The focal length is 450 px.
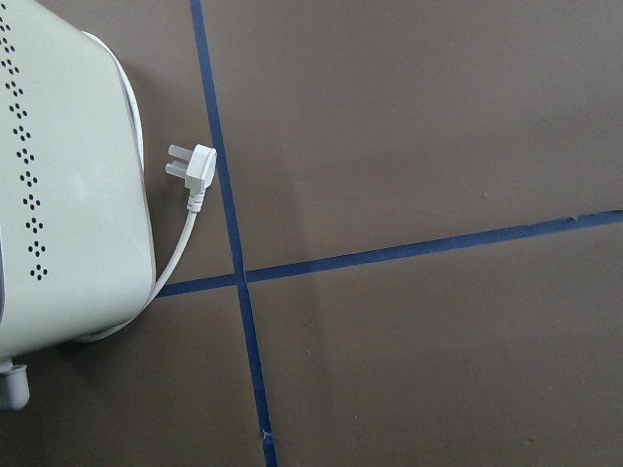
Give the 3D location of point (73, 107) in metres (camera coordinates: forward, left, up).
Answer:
(0.311, 0.164, 0.089)

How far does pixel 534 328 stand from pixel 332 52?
0.898 ft

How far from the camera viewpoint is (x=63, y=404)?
415 mm

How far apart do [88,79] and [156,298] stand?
0.610 feet

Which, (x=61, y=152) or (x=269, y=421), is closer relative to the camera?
(x=61, y=152)

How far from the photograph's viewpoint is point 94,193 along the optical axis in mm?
315

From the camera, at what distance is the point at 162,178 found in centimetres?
40.2

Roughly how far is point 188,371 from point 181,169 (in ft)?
0.571

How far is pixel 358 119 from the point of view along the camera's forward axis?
373 millimetres

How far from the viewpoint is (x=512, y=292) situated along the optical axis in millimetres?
349

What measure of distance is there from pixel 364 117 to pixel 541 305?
7.95 inches

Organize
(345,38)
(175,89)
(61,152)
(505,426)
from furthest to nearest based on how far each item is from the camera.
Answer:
(175,89) > (345,38) > (505,426) > (61,152)

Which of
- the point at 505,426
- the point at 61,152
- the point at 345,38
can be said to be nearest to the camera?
the point at 61,152

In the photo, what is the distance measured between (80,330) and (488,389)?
304mm

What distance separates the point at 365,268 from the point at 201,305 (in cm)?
14.5

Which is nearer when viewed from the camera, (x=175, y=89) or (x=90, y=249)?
(x=90, y=249)

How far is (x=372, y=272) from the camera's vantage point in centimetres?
36.9

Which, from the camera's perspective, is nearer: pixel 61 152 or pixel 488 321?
pixel 61 152

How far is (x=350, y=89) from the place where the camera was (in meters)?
0.375

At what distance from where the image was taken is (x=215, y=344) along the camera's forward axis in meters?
0.391

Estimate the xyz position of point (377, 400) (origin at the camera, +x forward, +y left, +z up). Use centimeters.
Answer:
(36.6, -5.3, -13.3)

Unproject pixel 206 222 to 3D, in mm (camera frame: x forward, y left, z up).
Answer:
(395, 92, 12)

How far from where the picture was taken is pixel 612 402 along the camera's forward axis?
1.099ft
